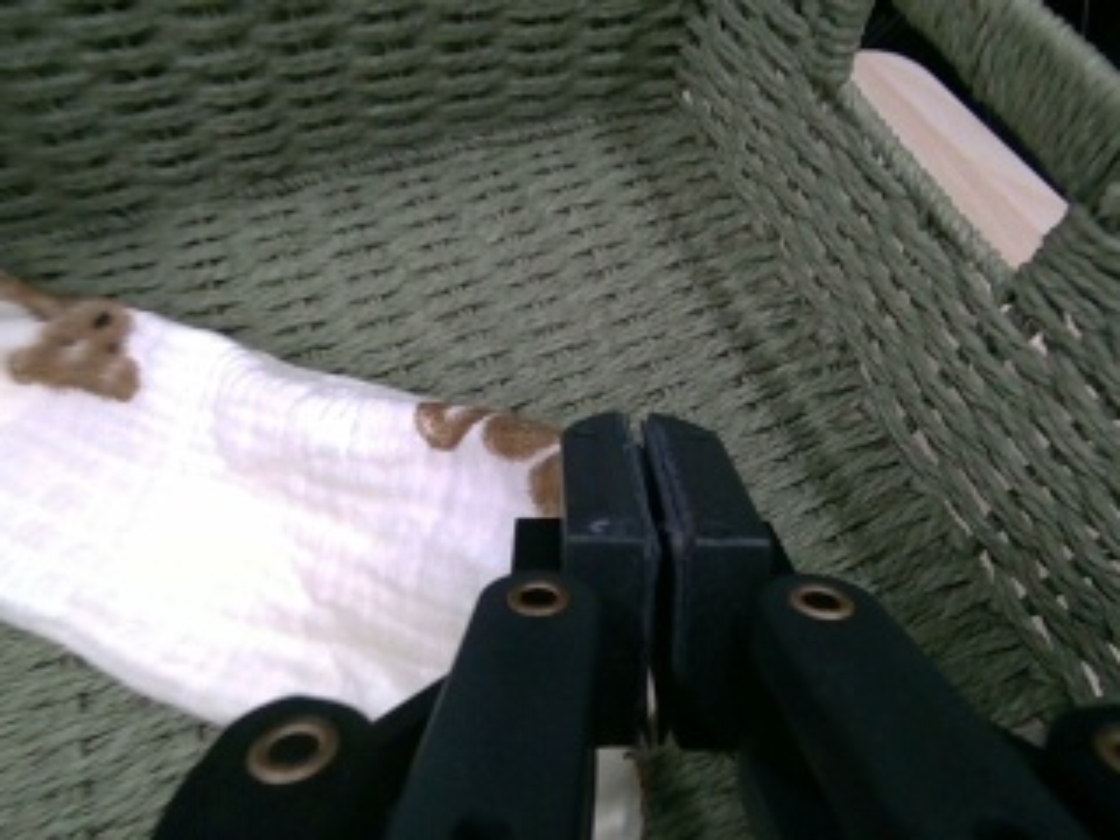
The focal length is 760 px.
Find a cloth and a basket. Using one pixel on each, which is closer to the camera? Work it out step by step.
Cloth: pixel (222, 516), depth ≈ 18.8 cm
Basket: pixel (568, 211), depth ≈ 28.1 cm
Comparison: 18.8 < 28.1
Answer: cloth
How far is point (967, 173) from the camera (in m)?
0.29
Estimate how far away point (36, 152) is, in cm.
23.5
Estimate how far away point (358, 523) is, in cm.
18.3
